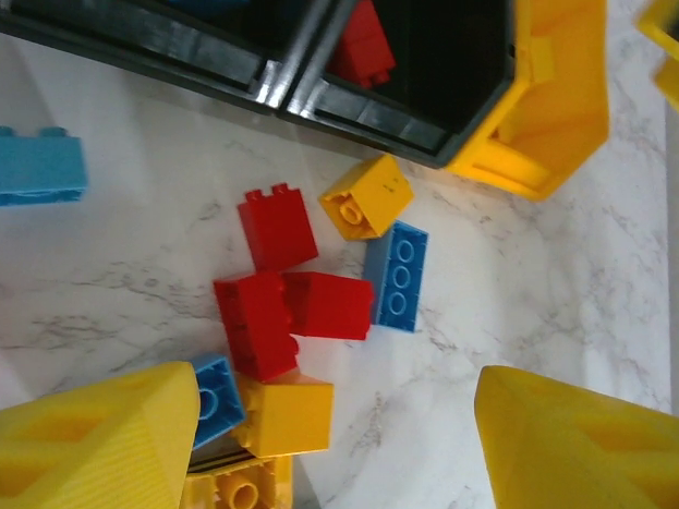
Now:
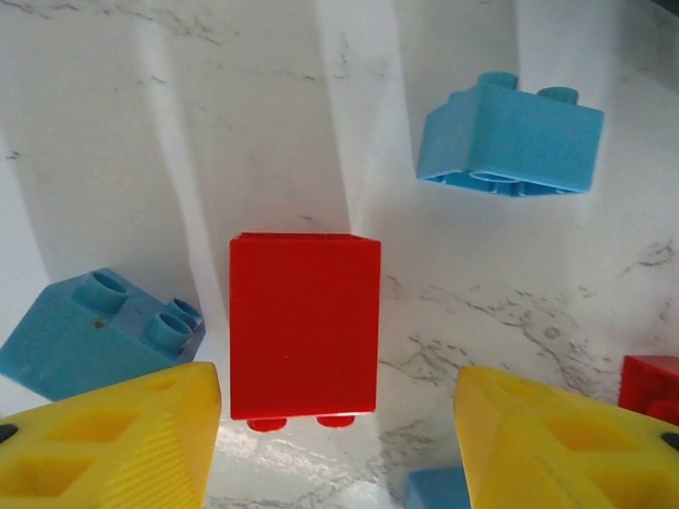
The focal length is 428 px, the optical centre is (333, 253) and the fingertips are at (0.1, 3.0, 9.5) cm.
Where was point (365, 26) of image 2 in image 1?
out of view
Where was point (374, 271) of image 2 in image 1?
out of view
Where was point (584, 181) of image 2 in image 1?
[83, 182]
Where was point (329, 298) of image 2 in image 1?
out of view
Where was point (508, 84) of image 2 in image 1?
[2, 133]
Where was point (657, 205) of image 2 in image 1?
[197, 180]
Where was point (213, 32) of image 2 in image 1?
out of view
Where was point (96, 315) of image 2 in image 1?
out of view
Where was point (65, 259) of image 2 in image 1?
out of view
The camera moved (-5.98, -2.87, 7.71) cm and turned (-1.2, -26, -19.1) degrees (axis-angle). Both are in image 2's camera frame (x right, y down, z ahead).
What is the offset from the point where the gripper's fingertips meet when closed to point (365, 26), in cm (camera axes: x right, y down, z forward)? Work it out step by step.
In image 1: out of view, so can't triangulate
Depth ≈ 11.7 cm
Right of the camera = (x - centre x) * depth / focal length = (365 - 333) * 11.7 / 428 = 0.9 cm
Down from the camera = (y - centre y) * depth / focal length = (26 - 253) * 11.7 / 428 = -6.2 cm
From the fingertips = (right, down, depth) - fingertips = (0.9, -6.2, 11.7) - (0.1, 3.0, 9.5) = (0.8, -9.2, 2.2) cm
Between the fingers? no
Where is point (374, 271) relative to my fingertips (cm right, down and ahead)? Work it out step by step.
In image 1: out of view, so can't triangulate
Depth ≈ 9.2 cm
Right of the camera = (x - centre x) * depth / focal length = (374 - 333) * 9.2 / 428 = 0.9 cm
Down from the camera = (y - centre y) * depth / focal length = (271 - 253) * 9.2 / 428 = 0.4 cm
From the fingertips = (right, down, depth) - fingertips = (0.9, 0.4, 9.2) - (0.1, 3.0, 9.5) = (0.8, -2.6, -0.3) cm
Between the fingers? no
